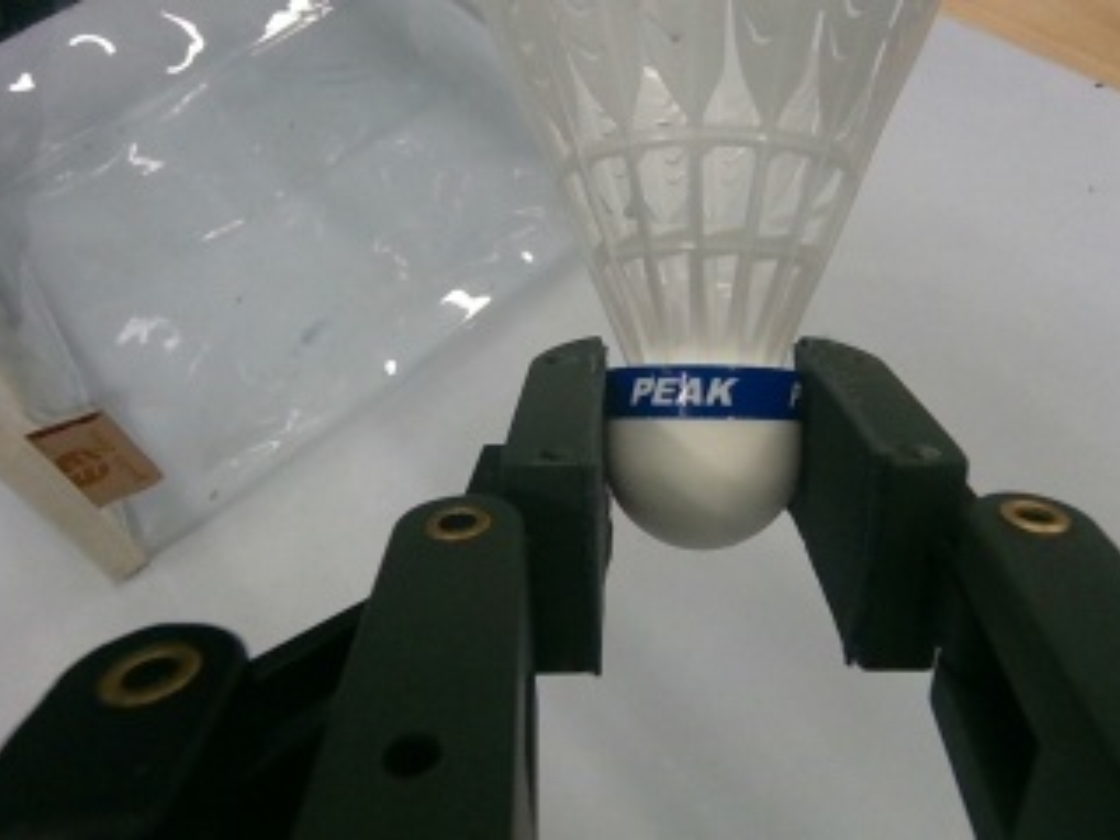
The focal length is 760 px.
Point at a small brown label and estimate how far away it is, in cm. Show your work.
Position in the image: (89, 446)
Edges: (70, 480), (120, 430)
Size in pixels = √((120 - 70)² + (480 - 430)²) = 71 px
Physical size ≈ 1.9 cm
Distance from the camera = focal length · physical size / size in pixels = 760 · 1.9 / 71 = 20.3 cm
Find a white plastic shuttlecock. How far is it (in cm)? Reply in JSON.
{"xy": [705, 103], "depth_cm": 9.1}
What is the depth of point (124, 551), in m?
0.22
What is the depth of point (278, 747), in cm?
6.4
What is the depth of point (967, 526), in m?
0.07
